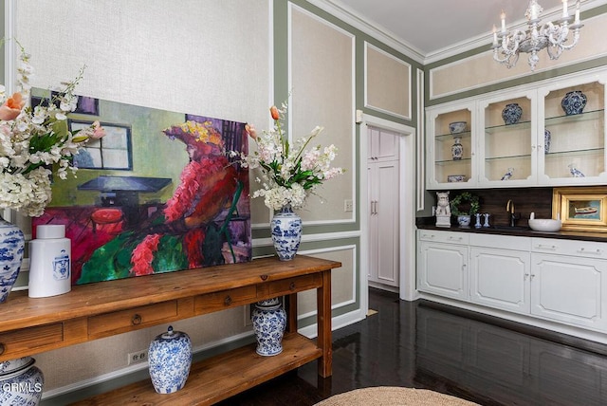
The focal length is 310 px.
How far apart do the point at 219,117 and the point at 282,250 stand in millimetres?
1078

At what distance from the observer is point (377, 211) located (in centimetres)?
456

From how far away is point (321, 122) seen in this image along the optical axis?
117 inches

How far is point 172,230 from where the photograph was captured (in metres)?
2.00

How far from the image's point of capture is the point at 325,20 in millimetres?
3002

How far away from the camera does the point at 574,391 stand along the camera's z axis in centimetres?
210

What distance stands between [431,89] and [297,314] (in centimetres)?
339

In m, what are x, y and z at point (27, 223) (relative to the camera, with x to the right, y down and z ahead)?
(-1.44, 0.11, 1.63)

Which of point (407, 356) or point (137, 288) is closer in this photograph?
point (137, 288)

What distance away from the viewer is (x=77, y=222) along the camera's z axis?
66.1 inches

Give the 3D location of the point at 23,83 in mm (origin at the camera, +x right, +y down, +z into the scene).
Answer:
(-1206, -516, 1347)

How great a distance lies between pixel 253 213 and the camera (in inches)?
97.7

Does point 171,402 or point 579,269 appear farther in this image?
point 579,269

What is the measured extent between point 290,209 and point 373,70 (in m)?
2.13

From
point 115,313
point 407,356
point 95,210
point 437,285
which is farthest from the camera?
point 437,285

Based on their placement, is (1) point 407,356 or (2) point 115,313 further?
(1) point 407,356

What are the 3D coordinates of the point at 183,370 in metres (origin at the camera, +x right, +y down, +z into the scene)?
(-0.66, 0.92, 1.71)

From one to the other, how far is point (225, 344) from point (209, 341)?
0.44ft

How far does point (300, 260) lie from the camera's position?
233 centimetres

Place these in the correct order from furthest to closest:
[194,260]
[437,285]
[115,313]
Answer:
1. [437,285]
2. [194,260]
3. [115,313]

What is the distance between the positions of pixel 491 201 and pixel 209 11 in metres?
3.71

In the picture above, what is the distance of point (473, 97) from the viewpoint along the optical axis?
12.5 feet

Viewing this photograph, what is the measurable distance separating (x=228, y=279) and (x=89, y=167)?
98 cm
